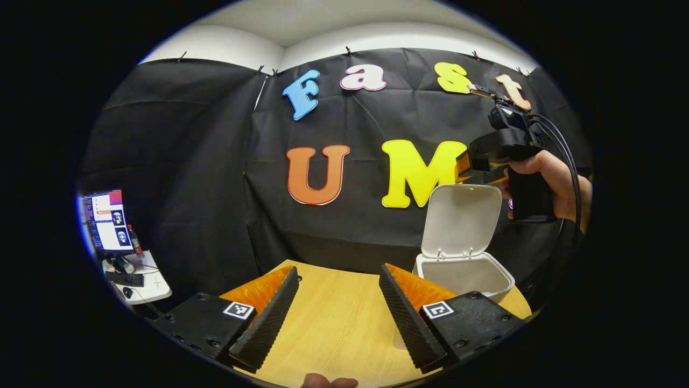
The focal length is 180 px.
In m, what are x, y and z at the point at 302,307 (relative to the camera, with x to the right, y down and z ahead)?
(-0.123, 0.380, 0.418)

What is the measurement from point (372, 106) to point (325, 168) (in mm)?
354

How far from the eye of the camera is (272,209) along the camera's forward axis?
747 millimetres

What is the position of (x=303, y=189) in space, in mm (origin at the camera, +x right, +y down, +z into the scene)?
(-166, -38, 704)

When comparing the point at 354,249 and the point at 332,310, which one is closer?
the point at 332,310

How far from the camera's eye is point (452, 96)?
0.51 meters

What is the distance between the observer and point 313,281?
575 millimetres

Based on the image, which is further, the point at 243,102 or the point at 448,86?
the point at 243,102

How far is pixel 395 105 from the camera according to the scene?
582 millimetres

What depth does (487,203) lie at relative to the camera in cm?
28.0

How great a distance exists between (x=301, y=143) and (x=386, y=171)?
1.254 feet

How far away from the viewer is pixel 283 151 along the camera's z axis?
71.8 centimetres

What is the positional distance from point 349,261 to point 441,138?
26.49 inches

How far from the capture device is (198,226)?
553 millimetres

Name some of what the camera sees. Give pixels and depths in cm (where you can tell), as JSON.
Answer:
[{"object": "white bin", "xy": [464, 276], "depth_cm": 30.7}, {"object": "monitor", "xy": [106, 220]}, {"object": "wooden table", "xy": [334, 324], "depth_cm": 35.2}, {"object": "small white side table", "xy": [156, 286]}]

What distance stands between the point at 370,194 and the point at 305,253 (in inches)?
16.31

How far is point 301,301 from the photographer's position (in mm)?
446
